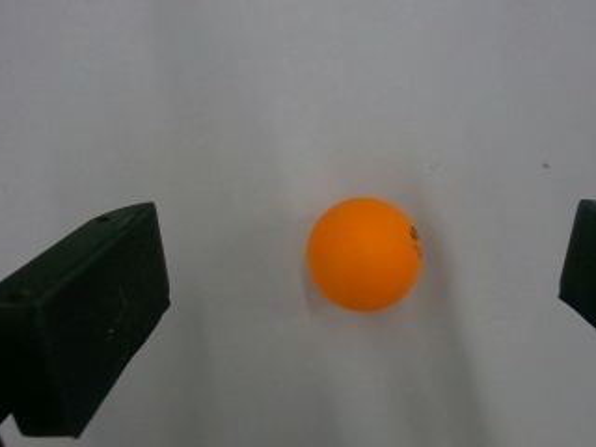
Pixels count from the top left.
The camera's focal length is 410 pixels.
### Not the length, the width: how wide is the orange ball? Roughly is fine. Tell me briefly.
Just about 38 millimeters.

